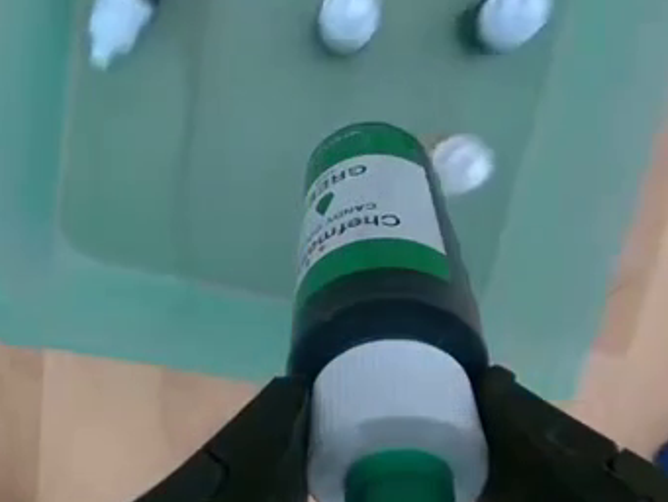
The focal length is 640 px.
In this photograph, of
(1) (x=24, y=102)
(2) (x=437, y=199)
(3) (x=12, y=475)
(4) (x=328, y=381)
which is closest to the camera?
(4) (x=328, y=381)

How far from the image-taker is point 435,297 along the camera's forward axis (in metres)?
0.101

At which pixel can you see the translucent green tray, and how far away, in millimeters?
(10, 283), 229 millimeters

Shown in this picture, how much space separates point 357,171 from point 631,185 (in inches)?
5.74

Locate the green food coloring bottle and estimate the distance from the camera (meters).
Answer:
[371,251], 0.111 meters

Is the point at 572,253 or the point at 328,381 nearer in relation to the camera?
the point at 328,381

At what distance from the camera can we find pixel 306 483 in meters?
0.084

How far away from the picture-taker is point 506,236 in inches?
9.45

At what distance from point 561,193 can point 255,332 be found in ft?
0.412

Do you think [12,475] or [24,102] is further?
[12,475]

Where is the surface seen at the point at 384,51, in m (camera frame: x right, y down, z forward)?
(0.017, -0.068, 0.223)

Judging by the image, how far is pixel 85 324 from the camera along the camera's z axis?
0.772 ft

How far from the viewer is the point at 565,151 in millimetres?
234

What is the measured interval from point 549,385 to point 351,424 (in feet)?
0.636

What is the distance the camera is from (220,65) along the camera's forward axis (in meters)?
0.220

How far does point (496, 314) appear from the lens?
24.7 cm

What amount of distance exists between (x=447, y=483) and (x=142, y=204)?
174 mm

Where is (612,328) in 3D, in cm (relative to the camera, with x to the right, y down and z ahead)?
(11.0, 3.1, 25.1)

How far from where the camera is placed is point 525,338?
0.819 ft
